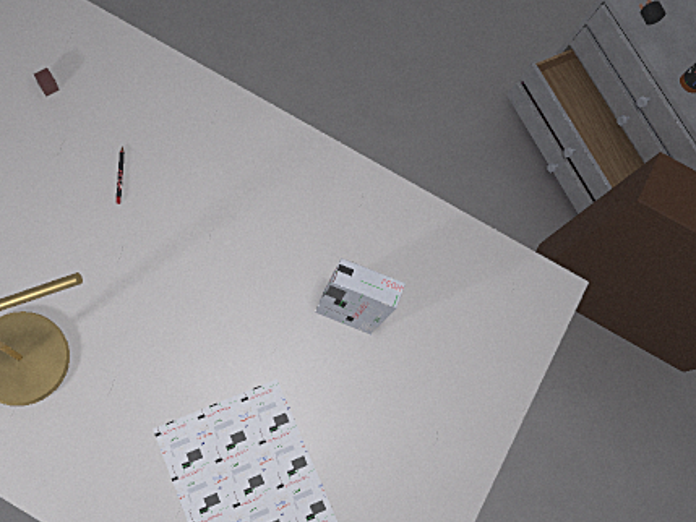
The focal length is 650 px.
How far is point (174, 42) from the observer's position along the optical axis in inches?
84.17

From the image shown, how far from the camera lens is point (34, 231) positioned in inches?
40.25

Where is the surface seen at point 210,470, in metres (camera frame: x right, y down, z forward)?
(-0.210, 0.321, 0.949)

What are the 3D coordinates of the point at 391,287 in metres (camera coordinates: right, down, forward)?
(0.059, 0.040, 0.931)

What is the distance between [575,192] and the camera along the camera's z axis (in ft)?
6.738

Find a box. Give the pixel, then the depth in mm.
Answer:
(359, 297), 935 mm

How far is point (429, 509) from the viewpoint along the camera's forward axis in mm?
994

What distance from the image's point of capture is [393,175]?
1.179 meters

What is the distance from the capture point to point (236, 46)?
2.176 meters

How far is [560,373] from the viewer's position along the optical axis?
78.92 inches

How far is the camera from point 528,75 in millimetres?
2063
